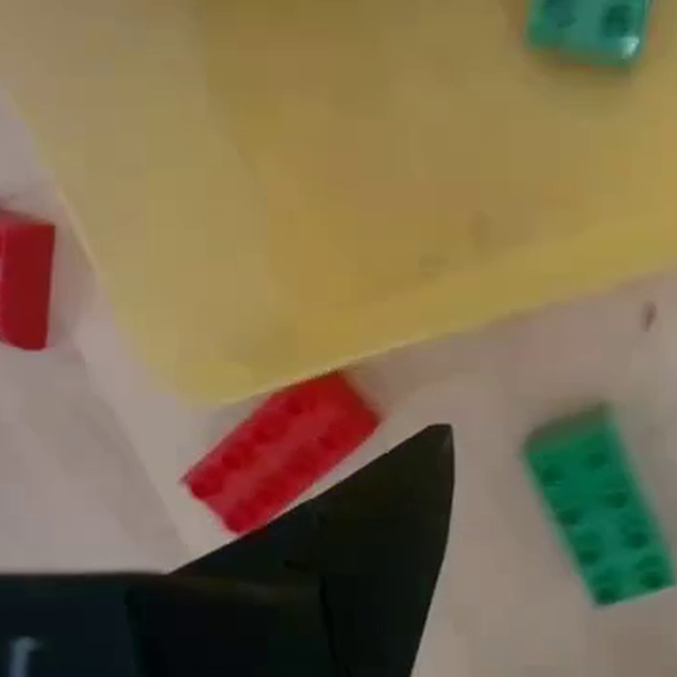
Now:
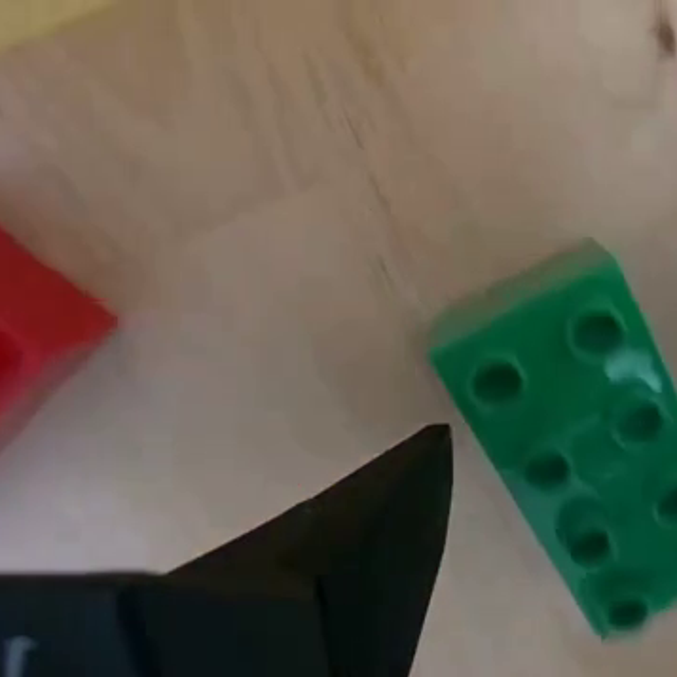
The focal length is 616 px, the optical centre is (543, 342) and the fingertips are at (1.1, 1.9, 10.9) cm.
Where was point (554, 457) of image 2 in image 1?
[572, 512]
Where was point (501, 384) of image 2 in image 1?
[554, 476]
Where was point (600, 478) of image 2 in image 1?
[594, 525]
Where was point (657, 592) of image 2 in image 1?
[623, 588]
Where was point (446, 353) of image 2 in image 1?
[531, 455]
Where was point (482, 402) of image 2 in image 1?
[544, 477]
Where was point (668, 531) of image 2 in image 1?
[630, 556]
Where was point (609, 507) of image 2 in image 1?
[599, 539]
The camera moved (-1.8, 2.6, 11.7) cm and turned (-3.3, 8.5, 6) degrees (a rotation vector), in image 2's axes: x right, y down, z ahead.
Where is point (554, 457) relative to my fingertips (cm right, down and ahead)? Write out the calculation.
Same point in image 1: (572, 512)
Lens distortion: small
With the camera's turn undone = (572, 512) rotated by (3.3, -8.5, -6) degrees = (496, 476)
Disparity in x = 496 - 554 = -58 px
Pixels from centre = 496 - 543 = -47 px
Depth = (focal length * move right - pixels from centre * move ahead) / disparity = (616 * (-1.8) - (-47) * 11.7) / (-58) = (-1108.8 - (-549.9)) / (-58) = -558.9 / (-58) = 9.6 cm
Right of the camera = (x - centre x) * depth / focal length = (554 - 543) * 9.6 / 616 = 0.2 cm
Down from the camera = (y - centre y) * depth / focal length = (457 - 342) * 9.6 / 616 = 1.8 cm
Offset = (right, down, depth) - fingertips = (0.2, 1.8, 9.6) - (1.1, 1.9, 10.9) = (-0.9, -0.1, -1.3) cm
Would closing now pinch that exact spot? yes
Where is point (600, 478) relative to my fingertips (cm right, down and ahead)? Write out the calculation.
Same point in image 1: (594, 525)
Lens distortion: small
With the camera's turn undone = (594, 525) rotated by (3.3, -8.5, -6) degrees = (519, 485)
Disparity in x = 519 - 600 = -81 px
Pixels from centre = 519 - 543 = -24 px
Depth = (focal length * move right - pixels from centre * move ahead) / disparity = (616 * (-1.8) - (-24) * 11.7) / (-81) = (-1108.8 - (-280.8)) / (-81) = -828 / (-81) = 10.2 cm
Right of the camera = (x - centre x) * depth / focal length = (600 - 543) * 10.2 / 616 = 0.9 cm
Down from the camera = (y - centre y) * depth / focal length = (478 - 342) * 10.2 / 616 = 2.3 cm
Offset = (right, down, depth) - fingertips = (0.9, 2.3, 10.2) - (1.1, 1.9, 10.9) = (-0.2, 0.4, -0.7) cm
Would closing now pinch that exact spot? yes
